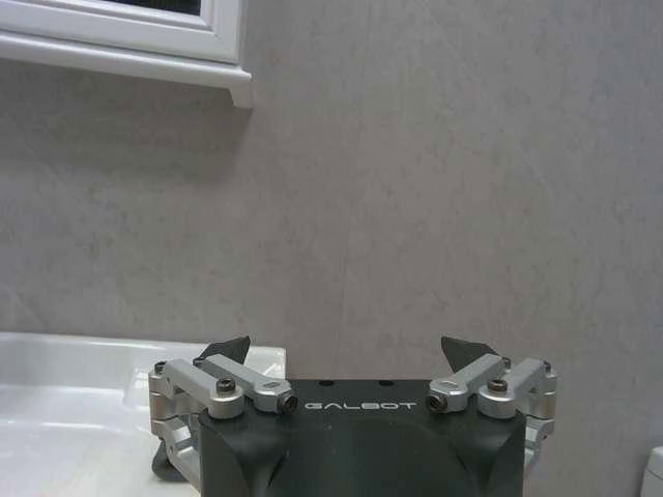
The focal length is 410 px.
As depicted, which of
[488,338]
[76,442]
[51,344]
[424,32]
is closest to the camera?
[76,442]

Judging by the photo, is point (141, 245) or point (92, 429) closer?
point (92, 429)

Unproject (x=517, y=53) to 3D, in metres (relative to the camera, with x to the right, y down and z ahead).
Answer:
(0.317, -0.328, 0.654)

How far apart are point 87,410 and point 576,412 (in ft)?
2.631

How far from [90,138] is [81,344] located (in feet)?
0.987

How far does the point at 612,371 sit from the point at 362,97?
2.172 ft

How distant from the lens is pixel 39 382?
0.569 metres

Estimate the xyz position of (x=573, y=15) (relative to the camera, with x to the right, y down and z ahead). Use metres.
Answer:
(0.415, -0.396, 0.661)

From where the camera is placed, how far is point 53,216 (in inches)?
22.96

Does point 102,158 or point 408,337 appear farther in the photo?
point 408,337

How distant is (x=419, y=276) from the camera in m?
0.670

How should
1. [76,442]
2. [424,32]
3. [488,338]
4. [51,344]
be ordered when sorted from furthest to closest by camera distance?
[488,338], [424,32], [51,344], [76,442]

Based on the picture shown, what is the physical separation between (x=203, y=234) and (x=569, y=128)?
0.633 metres

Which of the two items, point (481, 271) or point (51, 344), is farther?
point (481, 271)

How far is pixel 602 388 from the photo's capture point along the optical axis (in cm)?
72.4

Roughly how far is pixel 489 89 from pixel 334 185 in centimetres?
30.3

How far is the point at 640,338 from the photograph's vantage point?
2.372 ft

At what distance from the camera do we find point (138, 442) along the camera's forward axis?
0.489m

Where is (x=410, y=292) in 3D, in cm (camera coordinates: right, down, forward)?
(14.3, 6.8, 67.1)

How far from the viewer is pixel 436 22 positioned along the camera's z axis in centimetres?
63.3

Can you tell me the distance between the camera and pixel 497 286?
686 mm

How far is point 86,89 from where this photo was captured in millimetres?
575

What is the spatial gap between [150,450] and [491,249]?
58.3 cm
